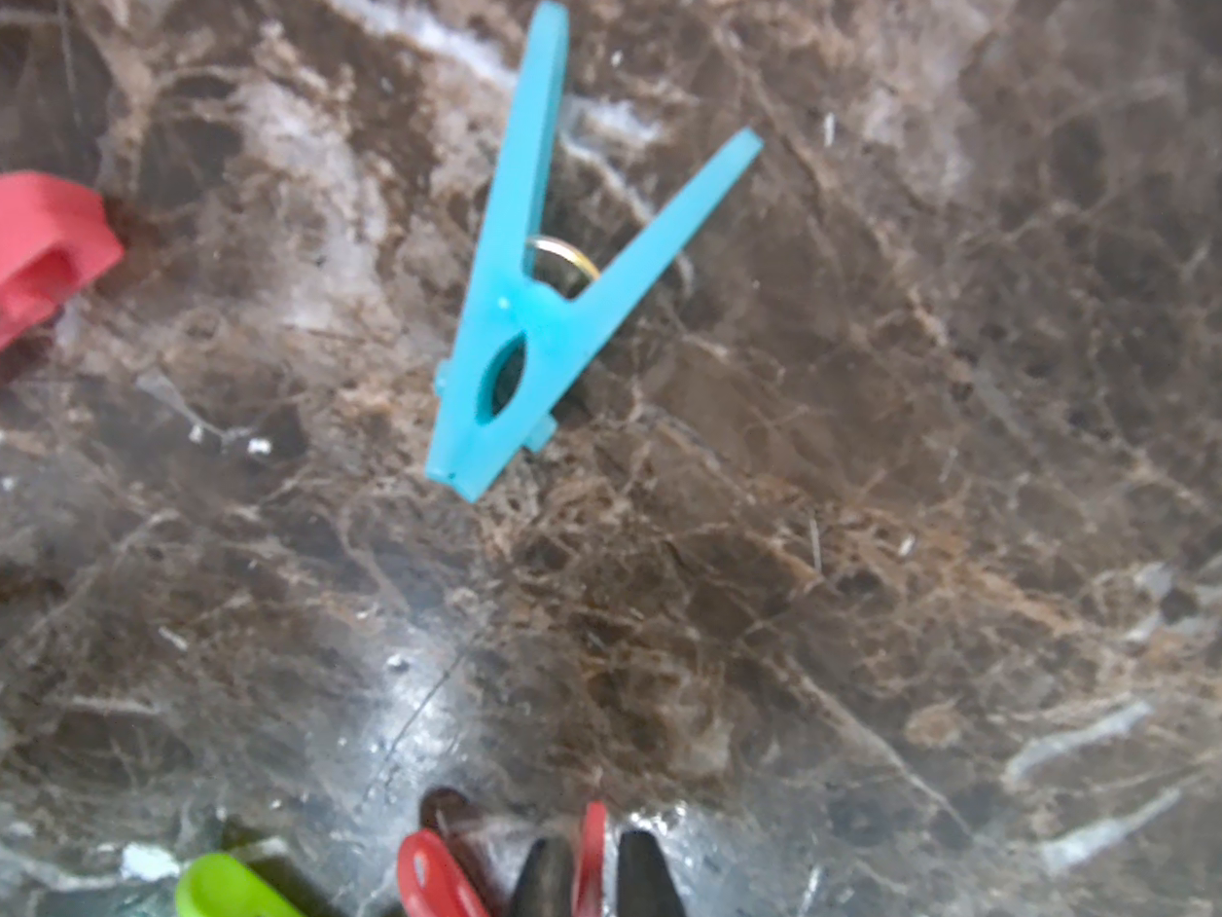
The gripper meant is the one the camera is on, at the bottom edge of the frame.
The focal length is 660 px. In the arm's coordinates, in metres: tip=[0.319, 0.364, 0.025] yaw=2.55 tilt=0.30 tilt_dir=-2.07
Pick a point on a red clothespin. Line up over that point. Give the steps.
Red clothespin: at (449, 905)
Where the gripper would land: (595, 842)
Gap right in the picture ≈ -0.023 m
Gap up in the picture ≈ -0.009 m
Picture right, in the arm's axes = (cos(yaw), sin(yaw)) = (cos(2.55), sin(2.55)) = (-0.830, 0.558)
Picture up, in the arm's axes = (-sin(yaw), cos(yaw)) = (-0.558, -0.830)
Move = gap right · picture right + gap up · picture up = -0.023 · (-0.830, 0.558) + (-0.009) · (-0.558, -0.830) = (0.024, -0.005) m
New position = tip + move = (0.319, 0.364) + (0.024, -0.005) = (0.343, 0.359) m
Length of the move = √(0.024² + (-0.005)²) = 0.025 m
Lined up to begin with (within 0.02 m)? 0.025 ≥ 0.02, so no
